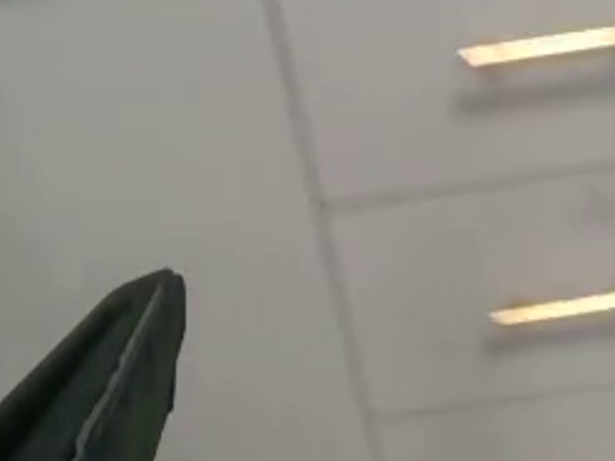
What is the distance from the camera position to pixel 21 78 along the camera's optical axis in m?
0.641

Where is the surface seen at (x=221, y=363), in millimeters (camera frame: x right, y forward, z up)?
(-77, 766, -124)

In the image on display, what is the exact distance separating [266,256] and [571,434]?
1.216 feet

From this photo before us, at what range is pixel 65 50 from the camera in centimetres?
62.8

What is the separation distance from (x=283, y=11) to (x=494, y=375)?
1.267 feet

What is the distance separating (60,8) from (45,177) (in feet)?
0.445

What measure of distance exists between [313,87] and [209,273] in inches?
7.50

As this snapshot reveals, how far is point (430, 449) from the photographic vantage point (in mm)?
812

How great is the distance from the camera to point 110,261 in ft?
2.352

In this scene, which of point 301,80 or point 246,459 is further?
point 246,459

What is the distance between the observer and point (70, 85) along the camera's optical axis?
2.102 ft

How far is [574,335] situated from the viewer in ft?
2.400

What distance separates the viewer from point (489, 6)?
1.942 ft

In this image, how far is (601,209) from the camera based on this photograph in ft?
2.188

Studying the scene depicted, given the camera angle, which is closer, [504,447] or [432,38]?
[432,38]

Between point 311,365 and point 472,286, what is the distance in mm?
169

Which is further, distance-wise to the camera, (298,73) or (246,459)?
(246,459)

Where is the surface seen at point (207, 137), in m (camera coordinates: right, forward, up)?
(-0.074, 0.653, 0.070)

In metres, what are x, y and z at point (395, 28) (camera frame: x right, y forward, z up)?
(0.066, 0.604, 0.146)

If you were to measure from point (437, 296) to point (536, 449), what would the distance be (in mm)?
229

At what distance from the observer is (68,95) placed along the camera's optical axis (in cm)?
64.5
